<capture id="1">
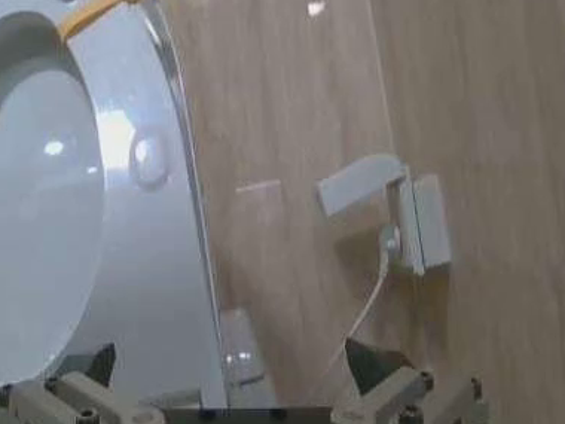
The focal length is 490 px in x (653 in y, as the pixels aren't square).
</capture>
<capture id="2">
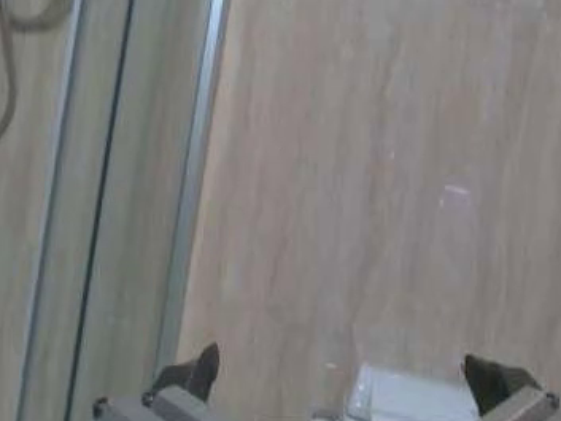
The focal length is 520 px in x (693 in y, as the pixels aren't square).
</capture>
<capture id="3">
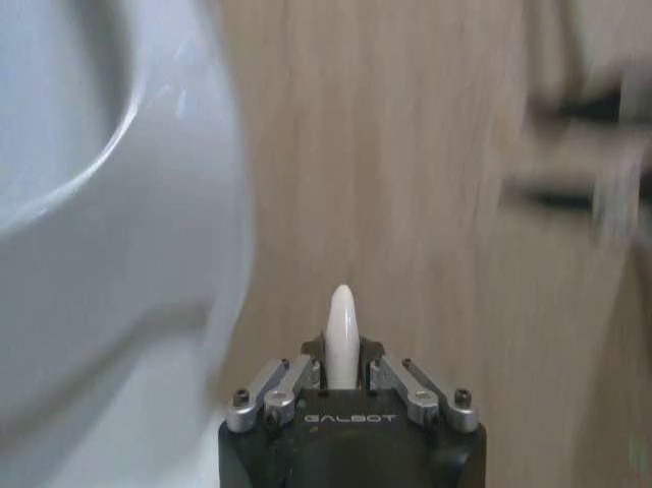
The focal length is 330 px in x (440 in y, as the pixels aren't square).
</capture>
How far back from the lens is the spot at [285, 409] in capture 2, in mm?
Roughly 1027 millimeters.
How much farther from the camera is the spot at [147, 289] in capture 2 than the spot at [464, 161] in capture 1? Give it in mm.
448 millimeters.
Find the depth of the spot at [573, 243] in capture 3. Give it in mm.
Roughly 391 millimeters.
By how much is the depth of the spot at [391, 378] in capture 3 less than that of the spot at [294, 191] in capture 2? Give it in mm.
898 millimeters.
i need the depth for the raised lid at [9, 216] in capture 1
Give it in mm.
Roughly 472 millimeters.
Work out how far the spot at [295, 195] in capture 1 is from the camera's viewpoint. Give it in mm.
Roughly 757 millimeters.
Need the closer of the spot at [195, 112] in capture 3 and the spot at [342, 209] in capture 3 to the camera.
The spot at [195, 112] in capture 3.
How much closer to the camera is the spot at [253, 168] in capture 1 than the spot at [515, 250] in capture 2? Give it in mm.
251 millimeters.
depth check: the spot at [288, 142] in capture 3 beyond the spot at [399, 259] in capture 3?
Yes.
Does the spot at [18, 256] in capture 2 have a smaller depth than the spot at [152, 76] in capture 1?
No.
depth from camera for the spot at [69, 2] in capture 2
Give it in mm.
Roughly 1077 millimeters.
